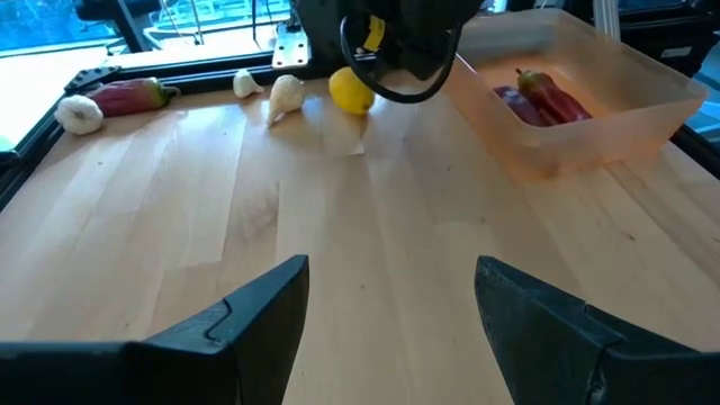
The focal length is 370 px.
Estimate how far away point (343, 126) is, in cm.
44.0
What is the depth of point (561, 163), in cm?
34.8
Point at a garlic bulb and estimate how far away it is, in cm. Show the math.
Location: (79, 114)
Endpoints: (71, 132), (88, 98)
Apparent size = sqrt((88 - 71)**2 + (132 - 98)**2) = 38 px
True size ~ 4.6 cm
Depth = focal length * true size / apparent size = 370 * 4.6 / 38 = 44.8 cm
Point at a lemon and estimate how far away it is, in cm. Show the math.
Location: (353, 97)
Endpoints: (332, 75), (367, 111)
Apparent size = sqrt((367 - 332)**2 + (111 - 75)**2) = 50 px
True size ~ 5.9 cm
Depth = focal length * true size / apparent size = 370 * 5.9 / 50 = 43.7 cm
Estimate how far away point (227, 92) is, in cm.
51.7
